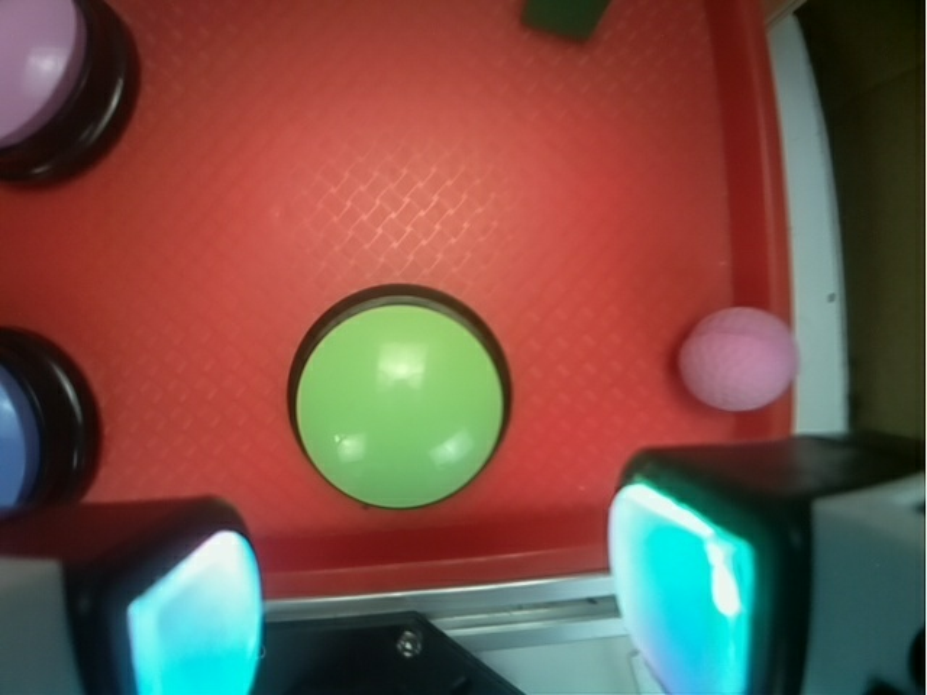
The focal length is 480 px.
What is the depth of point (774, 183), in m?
0.19
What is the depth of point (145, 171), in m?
0.18
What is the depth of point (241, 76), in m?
0.19
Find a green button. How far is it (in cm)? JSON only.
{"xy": [400, 394], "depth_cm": 15.9}
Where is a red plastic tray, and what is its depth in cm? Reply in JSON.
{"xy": [320, 151], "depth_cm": 18.9}
